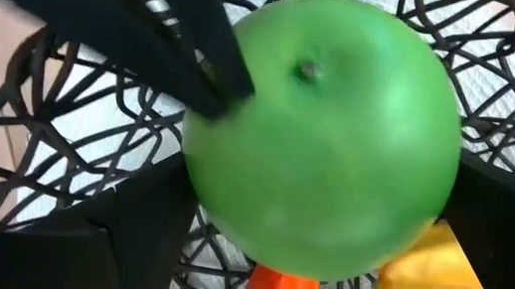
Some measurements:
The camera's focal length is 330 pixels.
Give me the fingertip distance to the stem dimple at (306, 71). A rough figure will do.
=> Measured at the fingertips, my distance to the stem dimple at (306, 71) is 2 in.
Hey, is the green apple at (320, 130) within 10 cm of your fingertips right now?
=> Yes.
